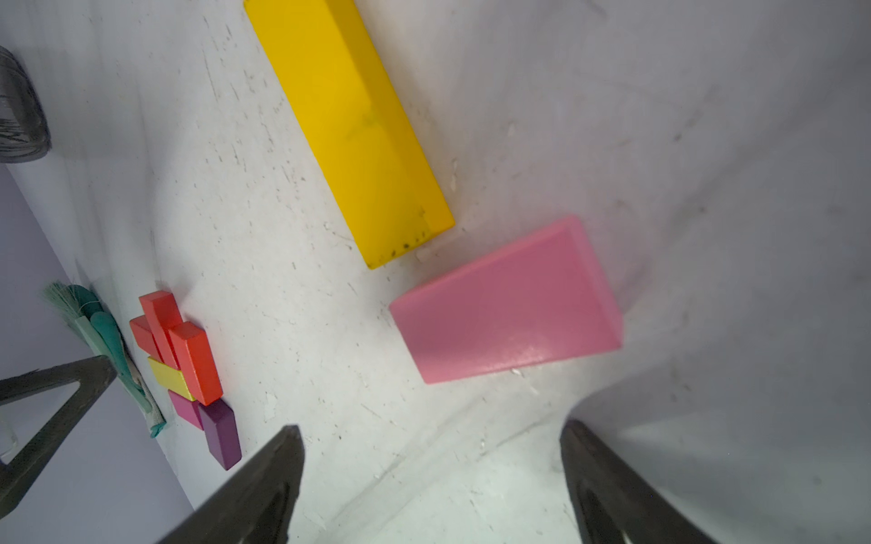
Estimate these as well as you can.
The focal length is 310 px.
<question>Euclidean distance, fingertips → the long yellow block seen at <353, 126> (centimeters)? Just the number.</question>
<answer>9.1</answer>
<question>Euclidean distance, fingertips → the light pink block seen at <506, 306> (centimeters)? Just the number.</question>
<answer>4.8</answer>
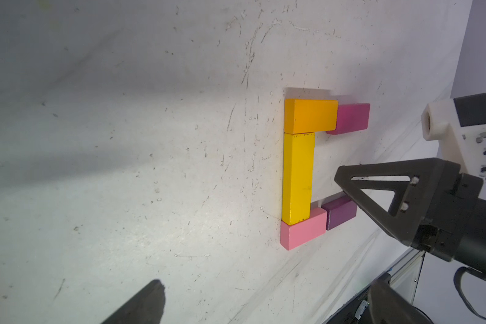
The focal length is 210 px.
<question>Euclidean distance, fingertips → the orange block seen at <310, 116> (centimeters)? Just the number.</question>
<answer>15.1</answer>
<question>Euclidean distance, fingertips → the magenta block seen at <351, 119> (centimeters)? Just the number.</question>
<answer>20.2</answer>
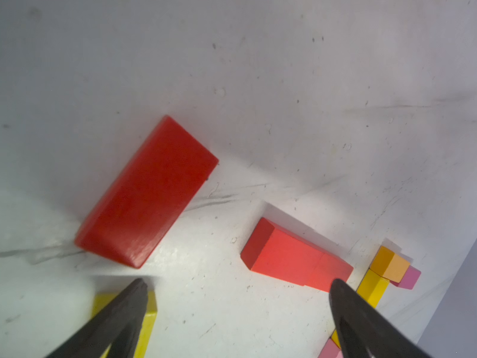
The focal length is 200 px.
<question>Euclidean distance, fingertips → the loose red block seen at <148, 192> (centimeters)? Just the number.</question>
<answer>6.0</answer>
